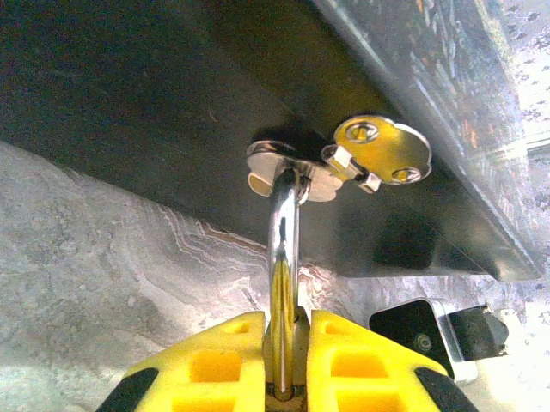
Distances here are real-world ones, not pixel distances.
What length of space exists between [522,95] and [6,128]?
30.87 inches

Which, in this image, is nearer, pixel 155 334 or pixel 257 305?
pixel 155 334

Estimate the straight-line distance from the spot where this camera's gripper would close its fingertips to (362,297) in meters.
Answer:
0.12

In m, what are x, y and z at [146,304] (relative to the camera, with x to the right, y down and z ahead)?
(-0.042, 0.031, 0.106)

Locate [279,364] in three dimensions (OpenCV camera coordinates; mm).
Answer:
(0, 33, 69)

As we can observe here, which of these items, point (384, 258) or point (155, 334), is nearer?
point (155, 334)

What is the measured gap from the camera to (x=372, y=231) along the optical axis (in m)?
0.12

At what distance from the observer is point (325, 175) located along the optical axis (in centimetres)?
7.6

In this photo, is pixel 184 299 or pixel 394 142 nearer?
pixel 394 142

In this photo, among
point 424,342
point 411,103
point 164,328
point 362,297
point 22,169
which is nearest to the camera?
point 411,103

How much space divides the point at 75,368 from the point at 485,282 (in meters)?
0.43

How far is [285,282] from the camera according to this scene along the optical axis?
0.07 m

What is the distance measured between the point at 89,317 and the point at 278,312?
0.06 m

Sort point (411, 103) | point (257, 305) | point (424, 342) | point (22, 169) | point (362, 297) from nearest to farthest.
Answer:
1. point (411, 103)
2. point (22, 169)
3. point (257, 305)
4. point (424, 342)
5. point (362, 297)

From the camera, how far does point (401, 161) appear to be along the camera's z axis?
68 millimetres

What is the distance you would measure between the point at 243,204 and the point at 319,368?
5.8 centimetres

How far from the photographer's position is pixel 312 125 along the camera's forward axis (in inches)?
2.48

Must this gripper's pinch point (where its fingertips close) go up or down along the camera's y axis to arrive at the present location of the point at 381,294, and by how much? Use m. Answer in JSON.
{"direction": "down", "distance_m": 0.021}

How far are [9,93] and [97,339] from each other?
66 mm

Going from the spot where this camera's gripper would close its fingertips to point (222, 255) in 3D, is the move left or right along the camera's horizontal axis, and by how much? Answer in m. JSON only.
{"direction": "left", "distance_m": 0.023}

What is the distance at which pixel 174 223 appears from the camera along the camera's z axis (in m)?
0.12

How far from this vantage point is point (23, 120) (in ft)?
0.25

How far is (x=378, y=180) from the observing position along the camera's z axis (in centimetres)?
7.5

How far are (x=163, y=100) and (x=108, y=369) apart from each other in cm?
7.9

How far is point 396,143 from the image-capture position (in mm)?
63

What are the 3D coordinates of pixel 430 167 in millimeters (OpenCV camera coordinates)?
(32, -8, 71)

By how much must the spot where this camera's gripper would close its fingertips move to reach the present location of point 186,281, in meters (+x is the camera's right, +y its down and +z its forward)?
(-0.034, -0.009, 0.025)
